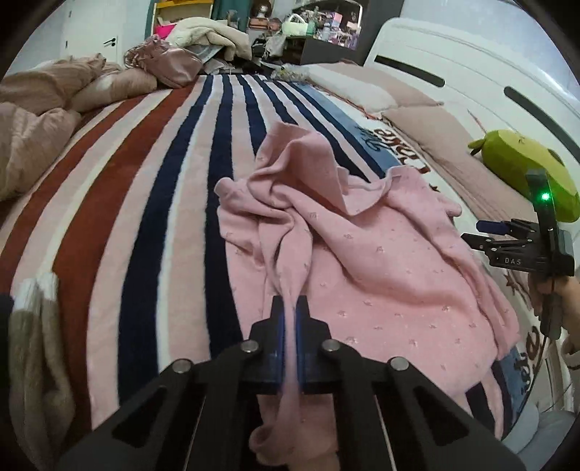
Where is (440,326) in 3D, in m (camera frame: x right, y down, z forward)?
(0.132, 0.070, 0.153)

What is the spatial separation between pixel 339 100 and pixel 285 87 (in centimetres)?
21.2

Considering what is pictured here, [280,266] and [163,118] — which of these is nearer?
[280,266]

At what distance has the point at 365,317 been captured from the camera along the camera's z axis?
6.16 inches

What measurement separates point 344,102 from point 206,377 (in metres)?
0.871

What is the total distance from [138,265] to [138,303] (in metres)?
0.037

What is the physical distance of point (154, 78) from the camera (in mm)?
475

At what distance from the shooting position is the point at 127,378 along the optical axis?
3.95 inches

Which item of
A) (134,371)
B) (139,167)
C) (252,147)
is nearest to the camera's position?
(134,371)

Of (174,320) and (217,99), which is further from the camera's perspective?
(217,99)

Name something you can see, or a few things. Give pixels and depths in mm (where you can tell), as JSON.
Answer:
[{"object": "cluttered shelf", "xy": [322, 32]}, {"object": "striped blanket", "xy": [144, 188], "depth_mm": 220}, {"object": "pink garment", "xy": [362, 261], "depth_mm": 172}, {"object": "white headboard", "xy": [471, 73]}]

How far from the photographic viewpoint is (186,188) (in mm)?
235

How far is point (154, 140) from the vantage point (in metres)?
0.303

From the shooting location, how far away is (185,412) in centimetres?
4.8

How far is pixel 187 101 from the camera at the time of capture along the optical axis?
465mm

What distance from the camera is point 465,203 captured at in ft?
1.171

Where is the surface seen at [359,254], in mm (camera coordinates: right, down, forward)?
(56, 7, 173)

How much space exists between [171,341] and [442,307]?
0.228 meters
